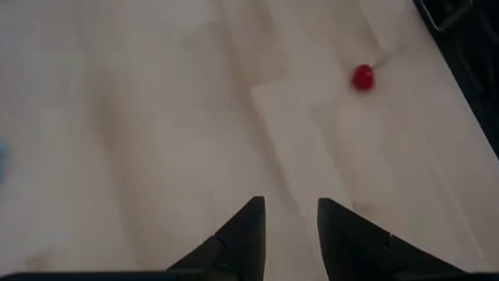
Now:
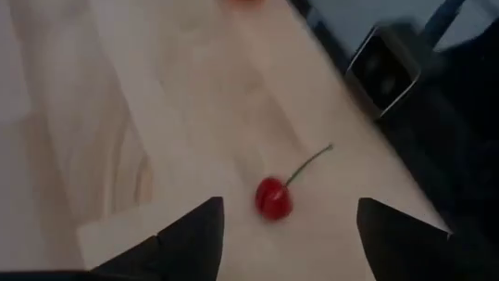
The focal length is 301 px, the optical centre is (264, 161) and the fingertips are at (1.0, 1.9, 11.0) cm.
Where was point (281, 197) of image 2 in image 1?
[371, 75]
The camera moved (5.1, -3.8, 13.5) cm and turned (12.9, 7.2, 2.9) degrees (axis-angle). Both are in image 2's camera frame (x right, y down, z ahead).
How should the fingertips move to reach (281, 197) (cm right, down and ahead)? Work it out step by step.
Match in image 1: (371, 75)
Lens distortion: small
With the camera's turn undone = (371, 75) rotated by (-12.9, -7.2, -2.9) degrees = (324, 143)
Shift in y = 143 - 197 = -54 px
Pixels from centre = 143 - 161 = -18 px
Depth = (focal length × move down - pixels from centre × move ahead) / shift = (301 × (-3.8) - (-18) × 13.5) / (-54) = (-1143.8 - (-243)) / (-54) = -900.8 / (-54) = 16.7 cm
Right of the camera = (x - centre x) × depth / focal length = (281 - 264) × 16.7 / 301 = 0.9 cm
Down from the camera = (y - centre y) × depth / focal length = (197 - 161) × 16.7 / 301 = 2.0 cm
Offset = (right, down, depth) - fingertips = (0.9, 2.0, 16.7) - (1.0, 1.9, 11.0) = (-0.1, 0.1, 5.7) cm
Would the fingertips close on that exact spot? no
